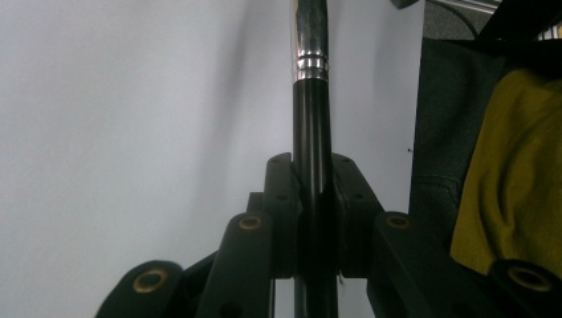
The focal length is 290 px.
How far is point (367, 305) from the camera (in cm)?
12.6
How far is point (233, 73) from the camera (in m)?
0.162
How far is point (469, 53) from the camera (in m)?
0.284
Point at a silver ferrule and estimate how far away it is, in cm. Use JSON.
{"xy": [309, 24], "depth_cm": 8.5}
